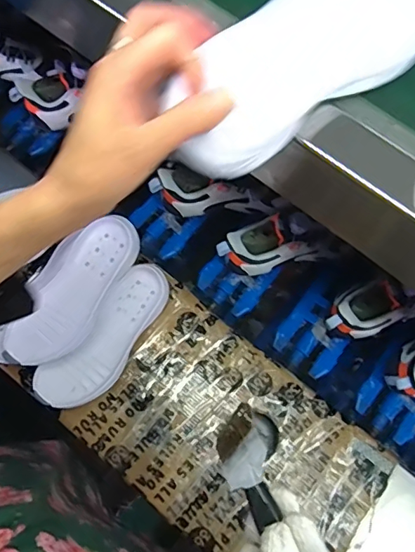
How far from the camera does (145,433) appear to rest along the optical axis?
62.4 centimetres

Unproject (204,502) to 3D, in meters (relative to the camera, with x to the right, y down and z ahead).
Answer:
(-0.004, 0.281, 0.605)

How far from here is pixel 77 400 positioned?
616mm

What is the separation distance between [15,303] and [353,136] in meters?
0.489

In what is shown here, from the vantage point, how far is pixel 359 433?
642 mm

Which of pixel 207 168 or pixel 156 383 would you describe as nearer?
pixel 207 168

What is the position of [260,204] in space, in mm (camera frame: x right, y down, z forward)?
(79, -107, 736)

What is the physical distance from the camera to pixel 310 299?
734 millimetres

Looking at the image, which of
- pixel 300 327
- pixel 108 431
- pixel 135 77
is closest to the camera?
pixel 135 77

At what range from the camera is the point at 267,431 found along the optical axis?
62.5 centimetres

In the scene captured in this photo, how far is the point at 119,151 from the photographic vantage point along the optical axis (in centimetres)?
26.4

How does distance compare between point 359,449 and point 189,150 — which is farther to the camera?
point 359,449

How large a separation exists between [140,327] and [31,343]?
14.1cm

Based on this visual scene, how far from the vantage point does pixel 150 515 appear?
3.981ft

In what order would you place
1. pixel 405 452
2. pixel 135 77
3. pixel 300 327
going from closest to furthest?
pixel 135 77 → pixel 300 327 → pixel 405 452

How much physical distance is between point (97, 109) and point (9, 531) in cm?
33.3

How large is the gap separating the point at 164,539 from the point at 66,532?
89.4 centimetres

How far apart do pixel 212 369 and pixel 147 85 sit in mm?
447

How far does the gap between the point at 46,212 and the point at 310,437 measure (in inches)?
19.13

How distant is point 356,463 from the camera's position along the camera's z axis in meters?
0.629

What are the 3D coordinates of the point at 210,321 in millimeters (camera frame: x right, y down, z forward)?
(3, 63, 675)

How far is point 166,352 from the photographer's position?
2.164 feet
